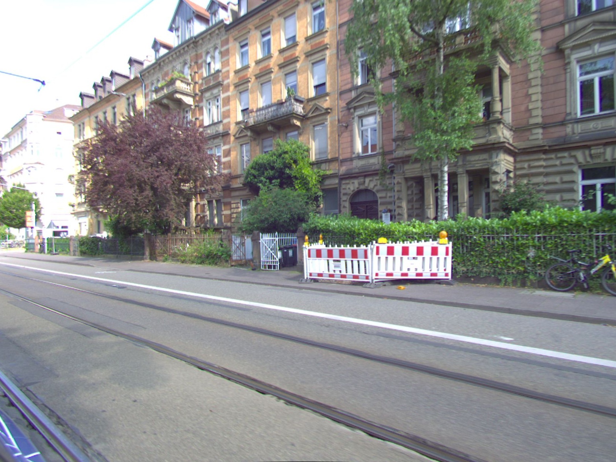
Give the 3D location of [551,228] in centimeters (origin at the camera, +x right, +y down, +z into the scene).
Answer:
(574, -5, 908)

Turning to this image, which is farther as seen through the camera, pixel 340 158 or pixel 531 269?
pixel 340 158

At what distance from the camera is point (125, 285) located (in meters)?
11.8

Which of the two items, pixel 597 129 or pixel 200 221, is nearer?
pixel 597 129

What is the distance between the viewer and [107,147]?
2128 centimetres

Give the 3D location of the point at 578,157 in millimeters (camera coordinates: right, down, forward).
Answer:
(9501, -2513, 13521)

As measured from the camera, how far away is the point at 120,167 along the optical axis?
19266 millimetres

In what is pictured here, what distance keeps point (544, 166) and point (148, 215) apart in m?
19.5

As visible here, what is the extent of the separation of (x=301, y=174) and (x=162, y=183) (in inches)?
284

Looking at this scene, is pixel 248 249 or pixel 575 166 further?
pixel 248 249

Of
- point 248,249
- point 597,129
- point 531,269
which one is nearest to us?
point 531,269

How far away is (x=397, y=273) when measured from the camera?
33.6 ft

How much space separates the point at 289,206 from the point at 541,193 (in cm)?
1028

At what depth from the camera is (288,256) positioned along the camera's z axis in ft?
53.2

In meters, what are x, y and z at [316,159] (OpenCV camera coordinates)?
(0.49, -3.90, 21.62)

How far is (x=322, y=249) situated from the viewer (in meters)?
11.2

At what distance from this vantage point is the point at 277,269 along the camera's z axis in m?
15.7

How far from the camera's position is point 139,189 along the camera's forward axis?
21883 mm

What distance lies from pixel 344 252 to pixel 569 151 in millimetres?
9435

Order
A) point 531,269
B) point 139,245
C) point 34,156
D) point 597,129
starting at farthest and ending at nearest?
point 34,156 > point 139,245 > point 597,129 > point 531,269

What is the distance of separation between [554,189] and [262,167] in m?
14.0

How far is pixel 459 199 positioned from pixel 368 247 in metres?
4.59

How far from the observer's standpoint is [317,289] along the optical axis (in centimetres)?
1055
